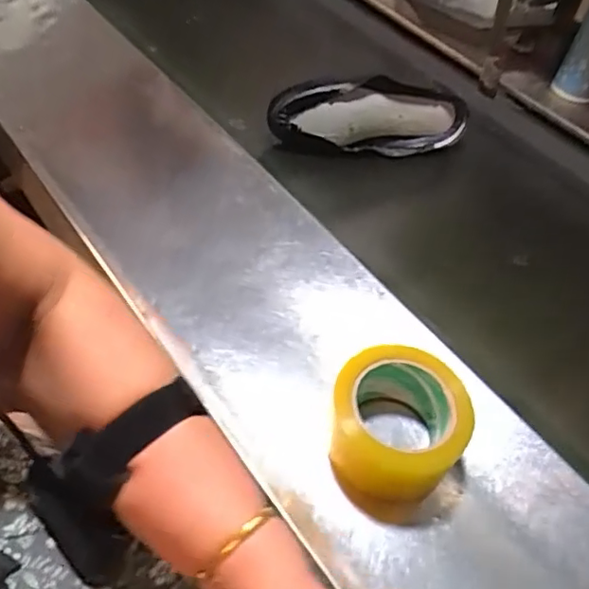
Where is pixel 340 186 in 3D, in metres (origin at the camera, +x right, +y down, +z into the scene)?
(0.066, -0.156, 0.844)

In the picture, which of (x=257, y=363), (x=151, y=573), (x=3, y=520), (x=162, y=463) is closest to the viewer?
(x=162, y=463)

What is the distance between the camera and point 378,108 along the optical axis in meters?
0.792

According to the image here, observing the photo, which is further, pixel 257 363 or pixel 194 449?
pixel 257 363

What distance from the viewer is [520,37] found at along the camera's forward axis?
3.291 feet

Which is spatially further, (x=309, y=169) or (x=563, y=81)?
(x=563, y=81)

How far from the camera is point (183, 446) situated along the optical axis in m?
0.304

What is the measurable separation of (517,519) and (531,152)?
532 mm

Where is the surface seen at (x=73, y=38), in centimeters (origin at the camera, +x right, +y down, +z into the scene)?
(-31.8, -36.8, 84.2)

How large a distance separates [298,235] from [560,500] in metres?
0.350

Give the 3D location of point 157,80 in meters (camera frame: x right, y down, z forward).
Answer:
(-0.183, -0.286, 0.783)

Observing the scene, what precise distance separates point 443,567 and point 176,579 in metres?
0.204

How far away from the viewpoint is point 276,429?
50.0cm

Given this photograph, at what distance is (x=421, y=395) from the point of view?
1.625 ft

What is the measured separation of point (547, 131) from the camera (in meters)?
0.927

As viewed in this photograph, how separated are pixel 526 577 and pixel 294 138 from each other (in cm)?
57.3

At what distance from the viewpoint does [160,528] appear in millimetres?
295

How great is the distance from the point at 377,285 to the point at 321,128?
0.287 meters

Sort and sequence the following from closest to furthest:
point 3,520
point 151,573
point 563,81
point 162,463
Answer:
point 162,463 < point 3,520 < point 151,573 < point 563,81

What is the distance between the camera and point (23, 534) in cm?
33.6

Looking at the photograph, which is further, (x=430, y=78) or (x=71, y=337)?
(x=430, y=78)

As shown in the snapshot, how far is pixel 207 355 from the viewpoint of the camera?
545mm

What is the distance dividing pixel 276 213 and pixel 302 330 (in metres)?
0.155
